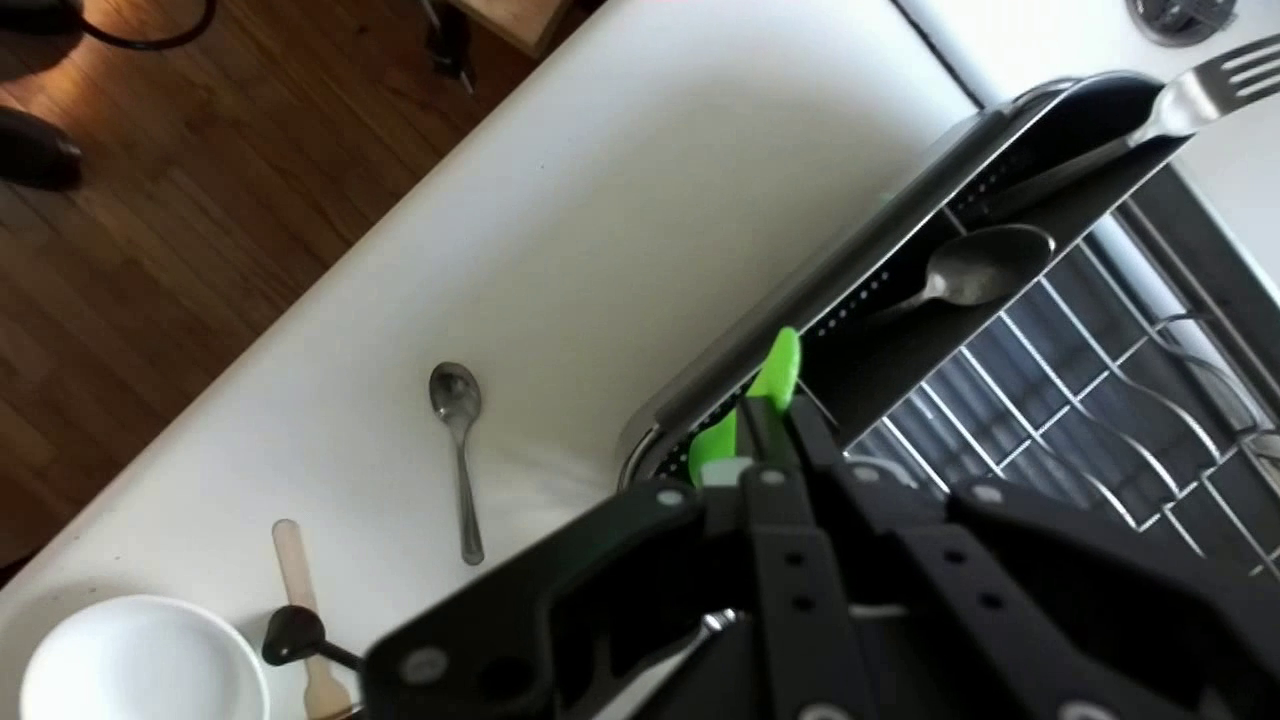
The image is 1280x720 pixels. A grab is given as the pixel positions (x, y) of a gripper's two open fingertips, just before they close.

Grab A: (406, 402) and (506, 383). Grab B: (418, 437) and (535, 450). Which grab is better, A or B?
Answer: A

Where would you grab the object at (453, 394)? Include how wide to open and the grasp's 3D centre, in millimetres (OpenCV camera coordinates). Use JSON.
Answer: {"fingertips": [[415, 389], [497, 400]], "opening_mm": 49, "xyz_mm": [-114, 19, 448]}

